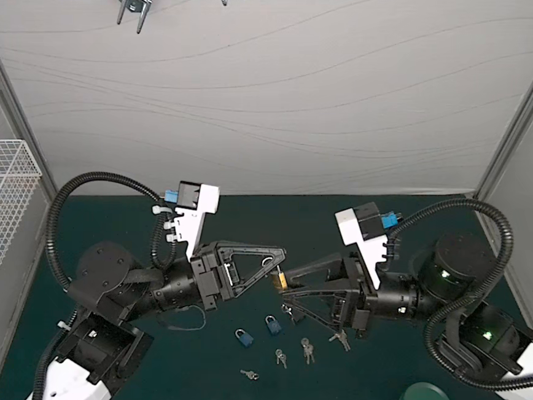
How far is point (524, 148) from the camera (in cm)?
111.0
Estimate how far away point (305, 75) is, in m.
1.001
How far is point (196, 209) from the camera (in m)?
0.514
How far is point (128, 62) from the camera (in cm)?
96.6
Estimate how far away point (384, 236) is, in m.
0.494
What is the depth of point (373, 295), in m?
0.496
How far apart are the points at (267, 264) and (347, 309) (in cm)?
10.7
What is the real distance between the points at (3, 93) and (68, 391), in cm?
79.2
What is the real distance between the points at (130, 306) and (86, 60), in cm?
71.5
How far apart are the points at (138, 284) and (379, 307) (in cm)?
27.2
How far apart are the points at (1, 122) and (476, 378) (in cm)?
105.9
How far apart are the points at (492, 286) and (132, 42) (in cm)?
82.6
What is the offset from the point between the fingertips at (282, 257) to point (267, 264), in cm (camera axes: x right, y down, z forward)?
-1.8, 0.8, -0.2
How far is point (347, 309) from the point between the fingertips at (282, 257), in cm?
9.7
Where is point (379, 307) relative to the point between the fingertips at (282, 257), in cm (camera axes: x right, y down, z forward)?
11.0, 5.7, -1.8
